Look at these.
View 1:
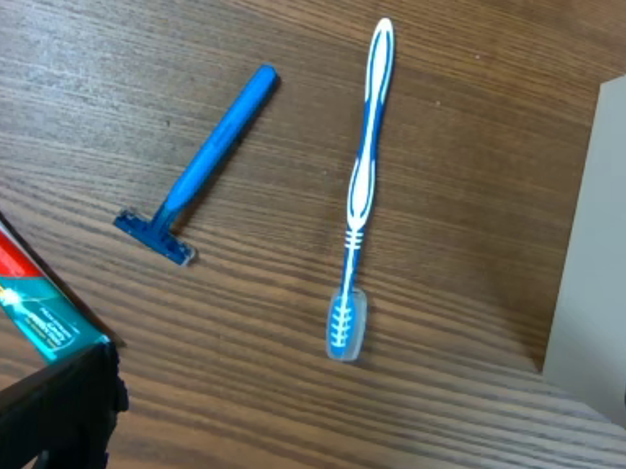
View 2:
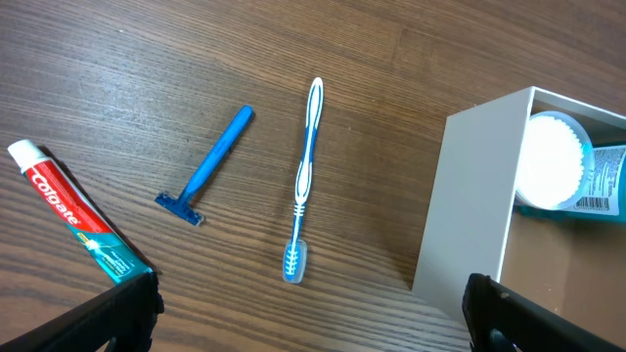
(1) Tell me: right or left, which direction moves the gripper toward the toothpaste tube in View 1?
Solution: left
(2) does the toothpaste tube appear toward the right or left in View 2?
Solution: left
